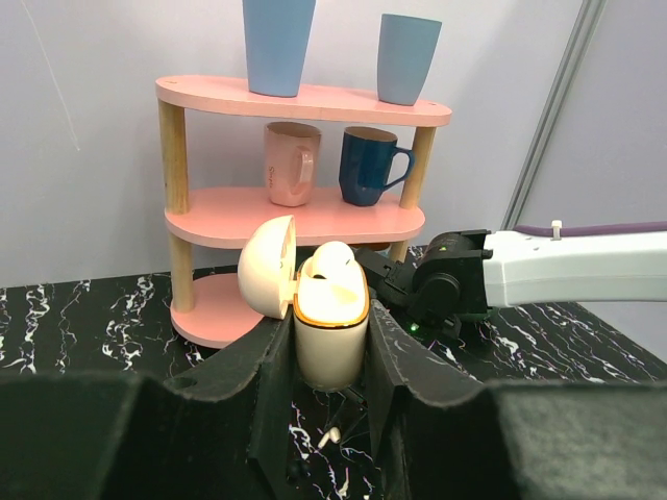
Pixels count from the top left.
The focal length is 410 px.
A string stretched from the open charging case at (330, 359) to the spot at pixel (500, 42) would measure 89 cm.
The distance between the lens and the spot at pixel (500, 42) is 81 cm.
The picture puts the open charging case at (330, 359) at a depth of 11 cm.
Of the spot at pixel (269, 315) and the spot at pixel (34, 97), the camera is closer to the spot at pixel (269, 315).
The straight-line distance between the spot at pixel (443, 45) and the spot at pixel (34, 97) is 67 cm.
